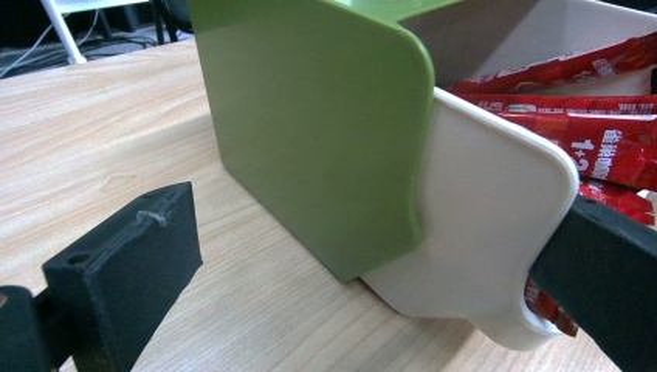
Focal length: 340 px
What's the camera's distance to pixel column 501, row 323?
3.9in
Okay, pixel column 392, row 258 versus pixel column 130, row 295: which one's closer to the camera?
Pixel column 130, row 295
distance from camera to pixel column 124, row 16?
65.8in
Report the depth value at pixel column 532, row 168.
2.7in
